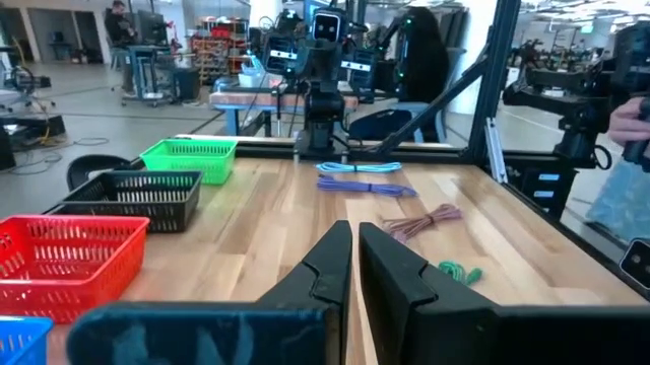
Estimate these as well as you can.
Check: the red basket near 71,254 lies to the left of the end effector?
yes

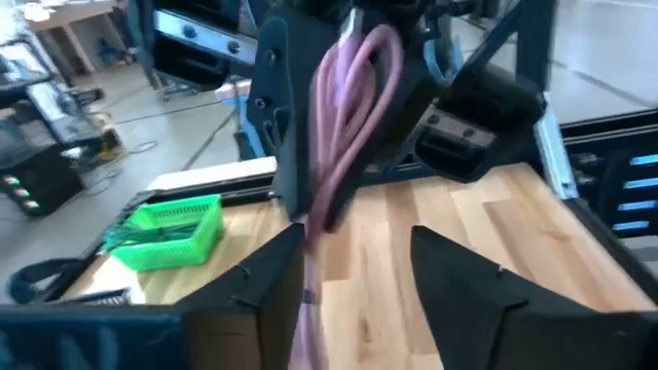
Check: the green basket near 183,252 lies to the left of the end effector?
yes

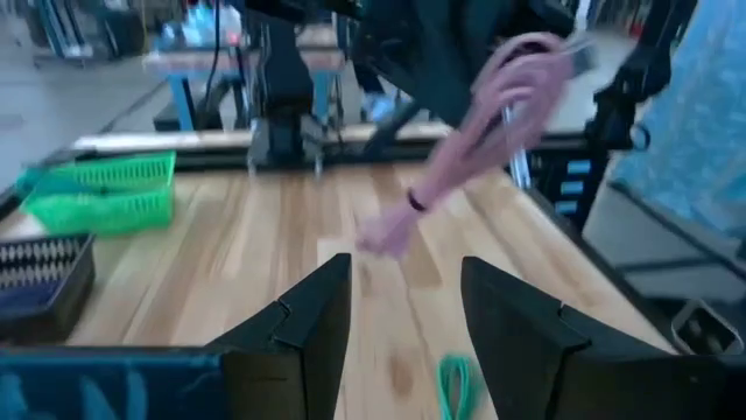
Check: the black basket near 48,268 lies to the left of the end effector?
yes

